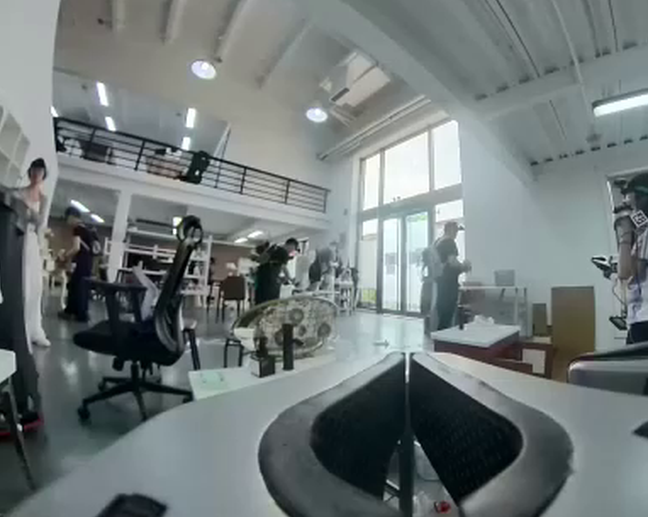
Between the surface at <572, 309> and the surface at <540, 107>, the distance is 2.749 metres.
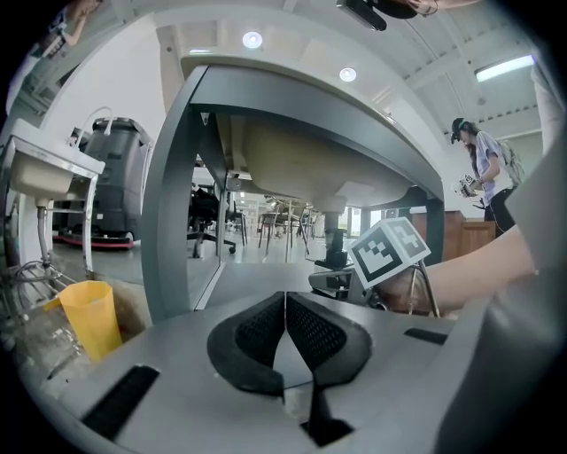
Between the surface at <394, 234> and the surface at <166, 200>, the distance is 0.232 metres.
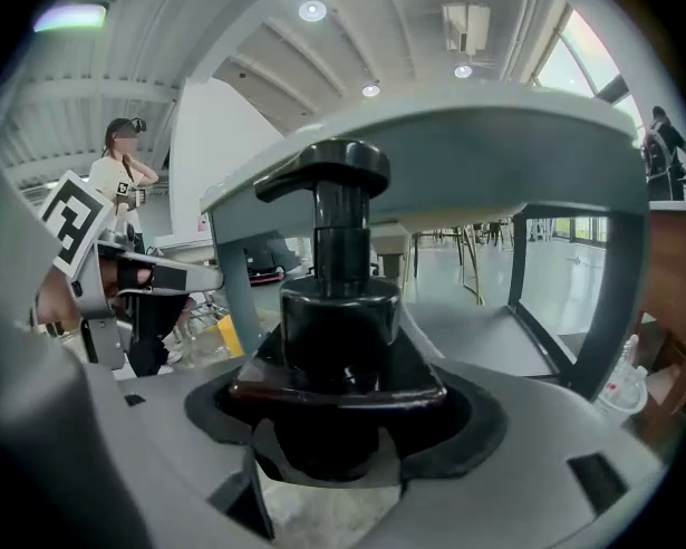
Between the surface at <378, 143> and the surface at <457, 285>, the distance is 1.059 metres.
